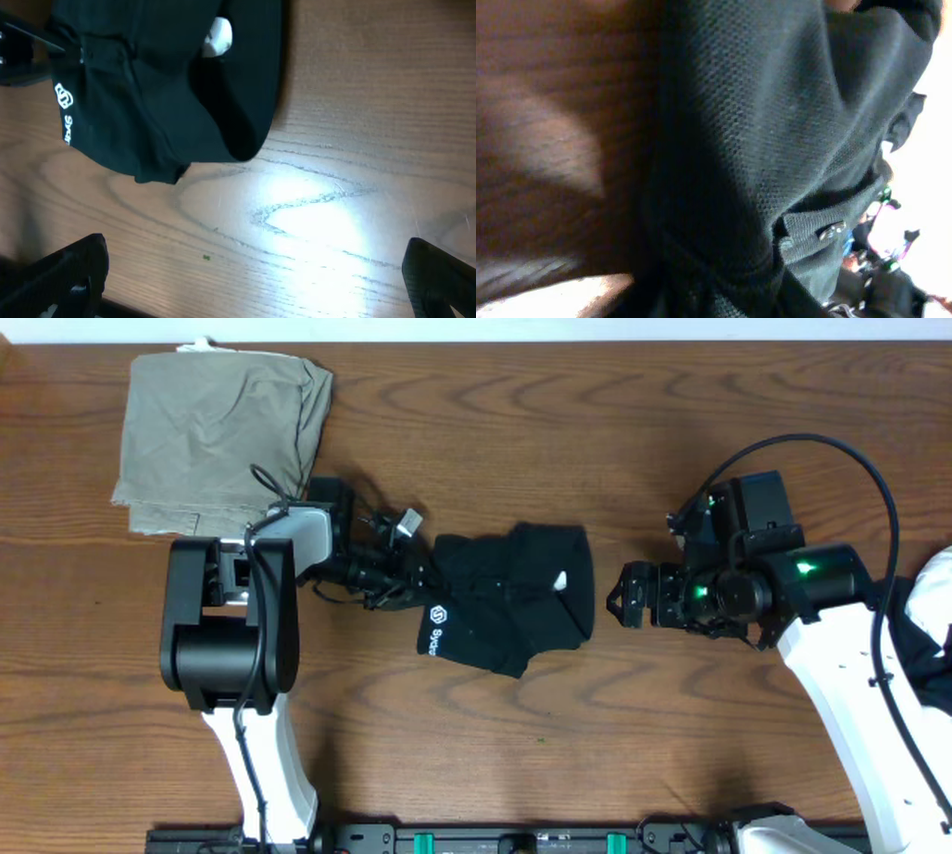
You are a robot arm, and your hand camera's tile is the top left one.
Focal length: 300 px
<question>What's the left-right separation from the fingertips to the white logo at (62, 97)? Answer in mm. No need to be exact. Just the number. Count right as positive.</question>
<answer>-189</answer>
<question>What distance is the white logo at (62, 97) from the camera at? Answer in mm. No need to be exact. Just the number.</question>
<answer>290</answer>
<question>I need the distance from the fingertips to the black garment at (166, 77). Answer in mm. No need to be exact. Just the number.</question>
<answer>197</answer>
